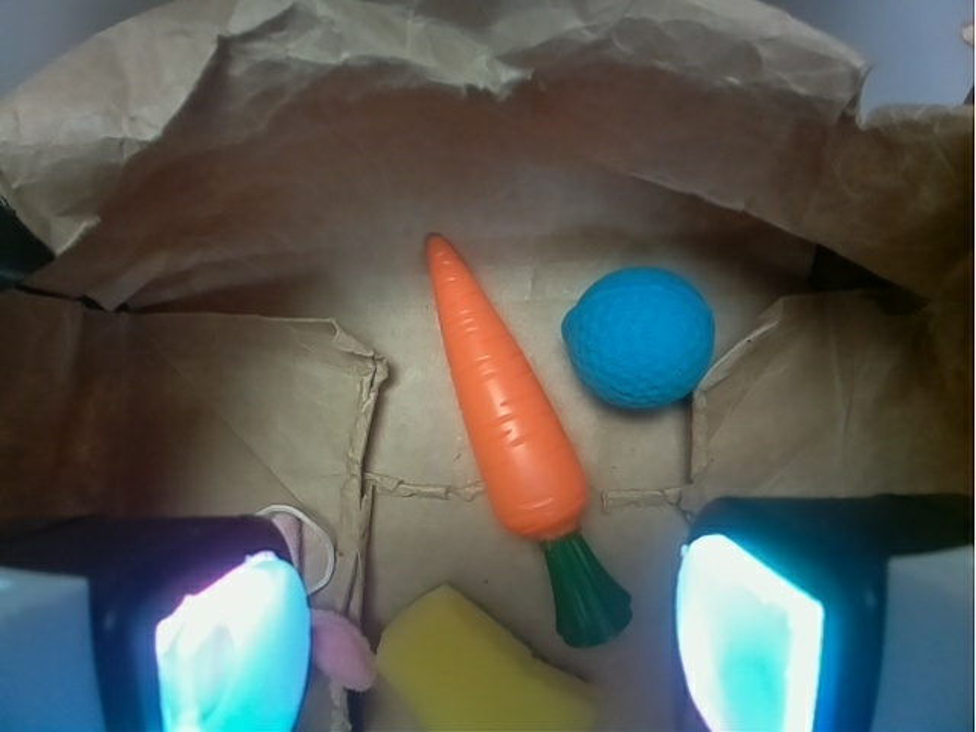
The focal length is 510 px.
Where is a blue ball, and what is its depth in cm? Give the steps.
Location: (641, 334)
Endpoints: (589, 390), (693, 286)
Span in the image = sqrt((693 - 589)^2 + (390 - 286)^2) = 147 px
Actual span: about 4.0 cm
Depth = focal length * actual span / span in the image = 510 * 4.0 / 147 = 13.9 cm
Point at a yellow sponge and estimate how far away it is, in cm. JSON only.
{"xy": [475, 671], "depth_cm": 13.1}
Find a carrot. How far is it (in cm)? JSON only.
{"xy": [510, 392], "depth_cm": 14.5}
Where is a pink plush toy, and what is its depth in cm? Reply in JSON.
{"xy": [346, 648], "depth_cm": 13.6}
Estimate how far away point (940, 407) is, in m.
0.130
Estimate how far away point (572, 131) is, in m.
0.115
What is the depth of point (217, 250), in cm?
15.8
